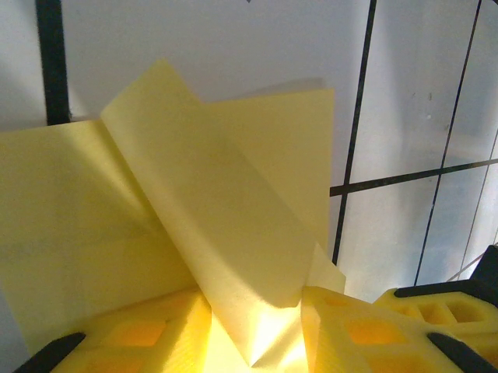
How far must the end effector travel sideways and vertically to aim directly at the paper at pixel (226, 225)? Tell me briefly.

0.01 metres left and 0.03 metres up to line up with the paper at pixel (226, 225).

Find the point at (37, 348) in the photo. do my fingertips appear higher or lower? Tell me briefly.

The fingertips are higher in the photo.

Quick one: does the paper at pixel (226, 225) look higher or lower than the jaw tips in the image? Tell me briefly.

The paper at pixel (226, 225) is higher in the image.

